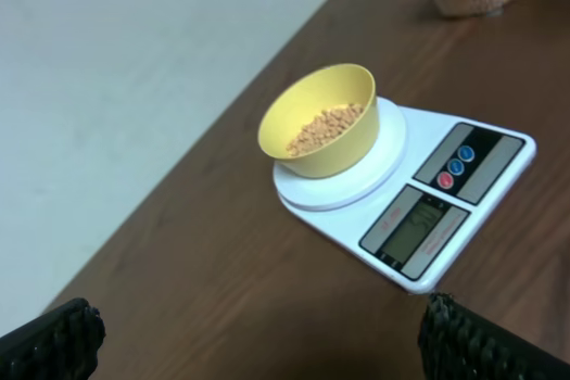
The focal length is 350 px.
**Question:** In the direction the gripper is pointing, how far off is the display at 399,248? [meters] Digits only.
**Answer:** 0.151

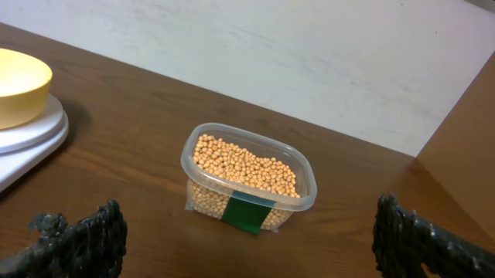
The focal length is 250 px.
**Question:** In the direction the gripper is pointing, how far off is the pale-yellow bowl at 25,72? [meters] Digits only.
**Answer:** 0.229

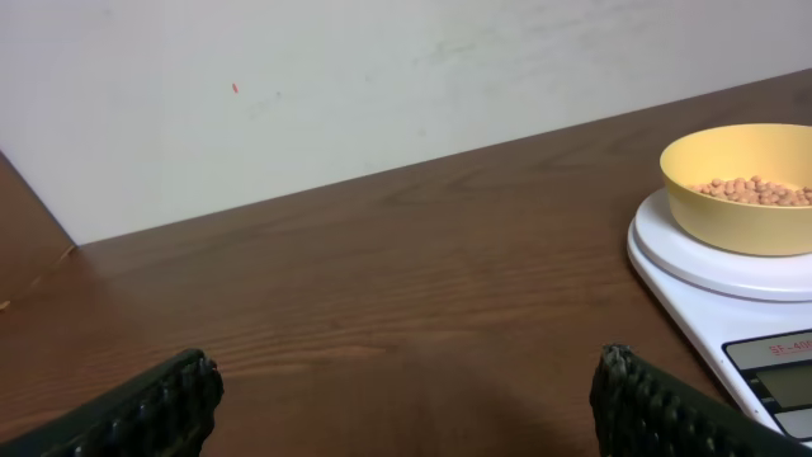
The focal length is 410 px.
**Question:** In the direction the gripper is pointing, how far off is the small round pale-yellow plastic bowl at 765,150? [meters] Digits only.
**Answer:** 0.230

